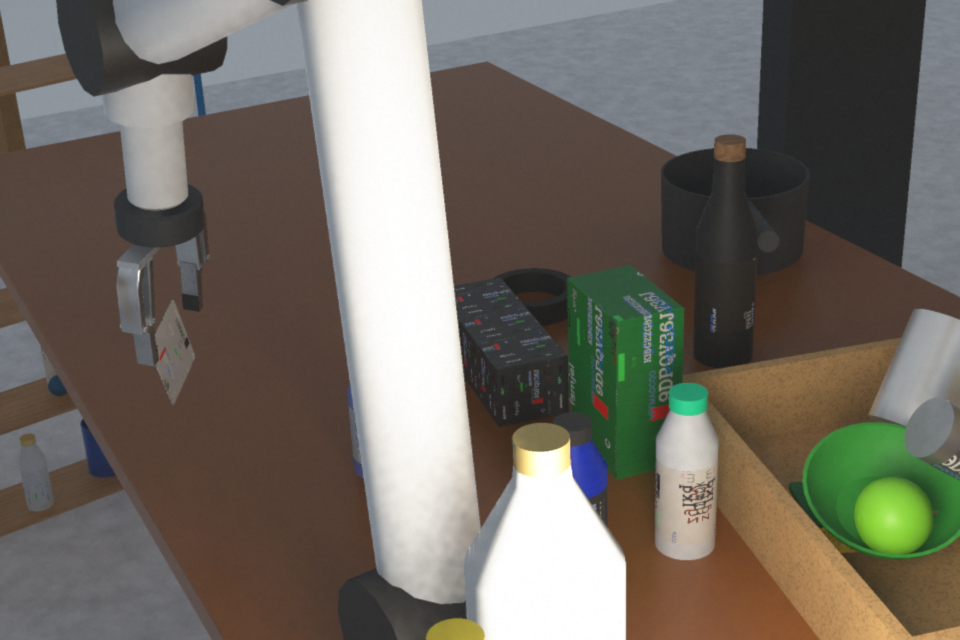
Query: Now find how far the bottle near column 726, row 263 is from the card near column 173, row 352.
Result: They're about 53 cm apart.
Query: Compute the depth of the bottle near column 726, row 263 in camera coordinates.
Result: It's about 143 cm away.
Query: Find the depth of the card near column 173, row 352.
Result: That's 128 cm.
